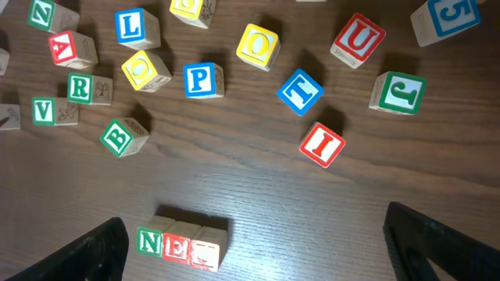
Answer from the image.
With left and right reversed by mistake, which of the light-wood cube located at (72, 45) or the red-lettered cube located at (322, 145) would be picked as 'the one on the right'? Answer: the light-wood cube
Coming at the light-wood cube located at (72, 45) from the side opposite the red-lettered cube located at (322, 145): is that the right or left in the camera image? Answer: left
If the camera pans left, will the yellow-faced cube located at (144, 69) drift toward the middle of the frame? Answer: yes
